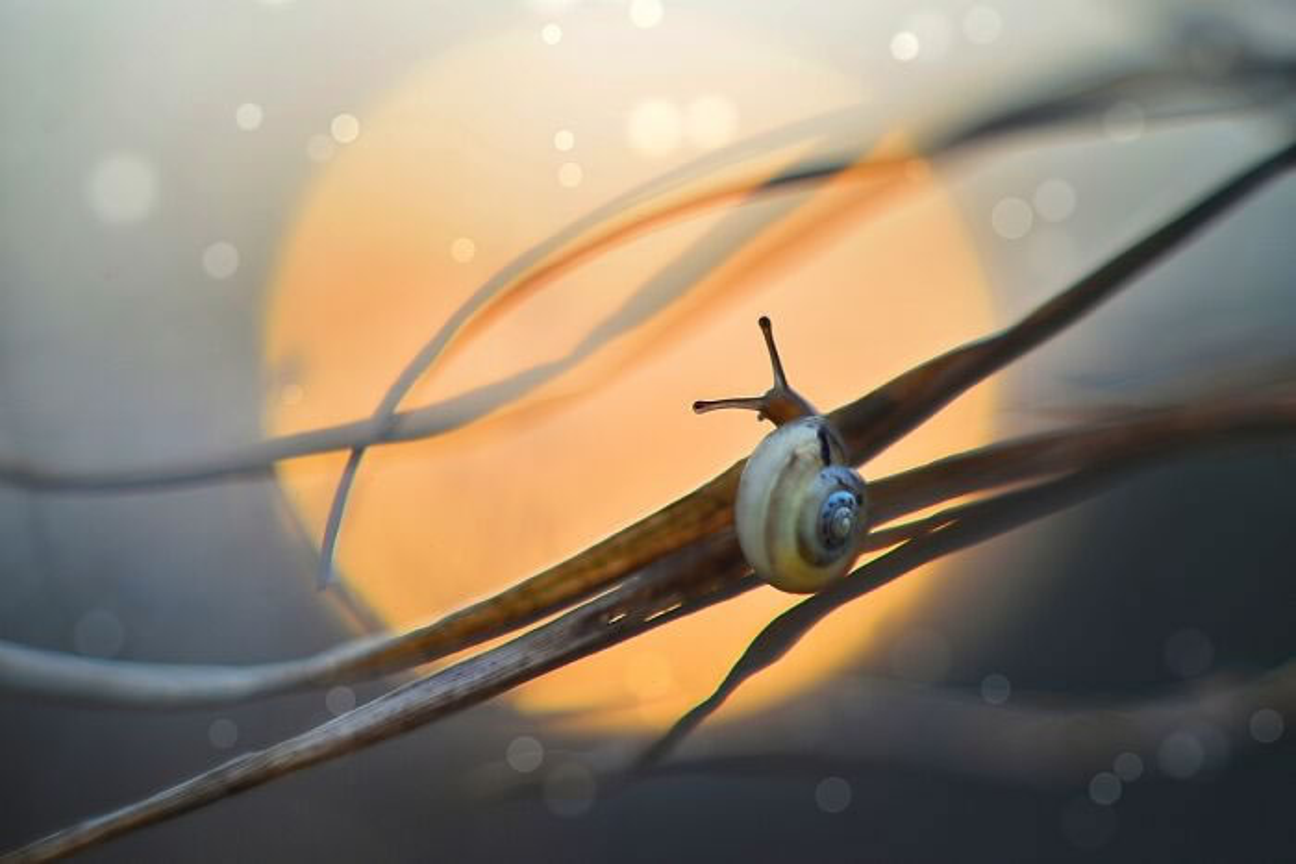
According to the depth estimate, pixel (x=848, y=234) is 127 millimeters from the camera.
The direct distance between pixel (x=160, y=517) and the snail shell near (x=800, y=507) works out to 60 millimeters.
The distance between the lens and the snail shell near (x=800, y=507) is 115 millimeters.
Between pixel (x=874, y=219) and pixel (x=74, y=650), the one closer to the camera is pixel (x=874, y=219).
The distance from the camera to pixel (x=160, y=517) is 144 millimeters.
